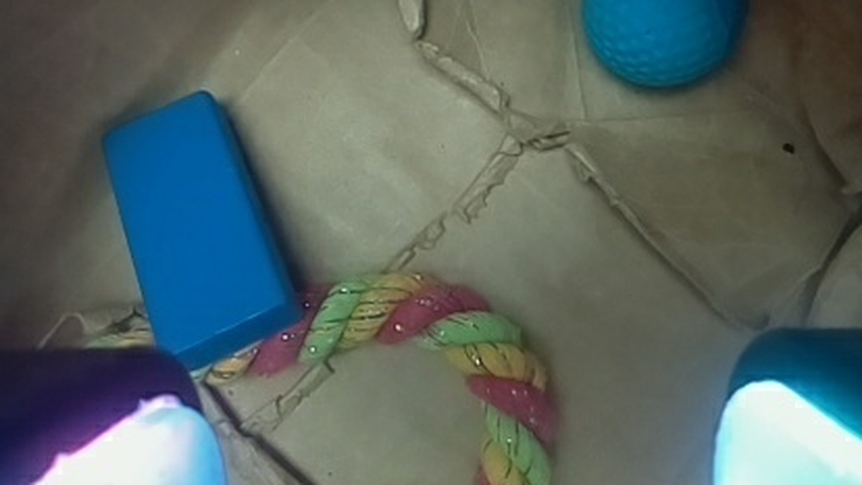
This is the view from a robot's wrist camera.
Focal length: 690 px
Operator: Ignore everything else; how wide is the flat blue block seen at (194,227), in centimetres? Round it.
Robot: 3
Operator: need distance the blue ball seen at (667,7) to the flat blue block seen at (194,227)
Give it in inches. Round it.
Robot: 5
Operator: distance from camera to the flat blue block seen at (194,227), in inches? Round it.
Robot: 6
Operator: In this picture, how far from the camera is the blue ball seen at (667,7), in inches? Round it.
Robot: 6
